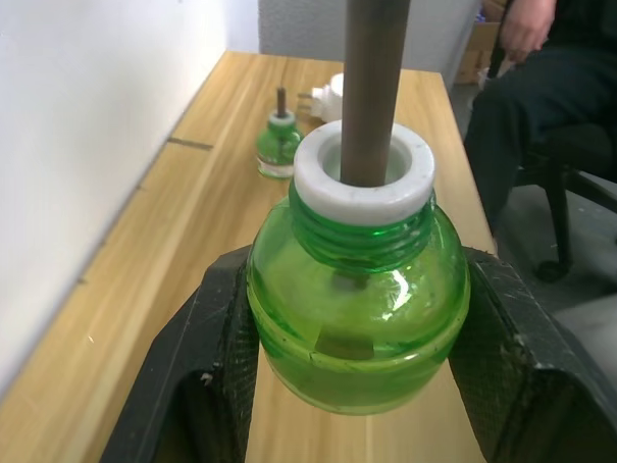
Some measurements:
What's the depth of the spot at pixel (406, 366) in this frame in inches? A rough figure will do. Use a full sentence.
The camera is separated from the spot at pixel (406, 366) by 3 inches.
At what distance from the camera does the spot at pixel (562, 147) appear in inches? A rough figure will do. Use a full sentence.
The depth of the spot at pixel (562, 147) is 34 inches.
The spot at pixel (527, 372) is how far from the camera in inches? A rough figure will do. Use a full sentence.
Measured from the camera, the spot at pixel (527, 372) is 2 inches away.
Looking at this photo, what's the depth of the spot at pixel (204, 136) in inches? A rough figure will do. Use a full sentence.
Judging by eye, the spot at pixel (204, 136) is 15 inches from the camera.
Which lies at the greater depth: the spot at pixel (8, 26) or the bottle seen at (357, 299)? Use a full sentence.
Of the spot at pixel (8, 26) and the bottle seen at (357, 299), the one sitting further away is the spot at pixel (8, 26).
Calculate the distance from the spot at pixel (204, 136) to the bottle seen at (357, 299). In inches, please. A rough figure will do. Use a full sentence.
A string stretched from the spot at pixel (204, 136) to the bottle seen at (357, 299) would measure 14 inches.
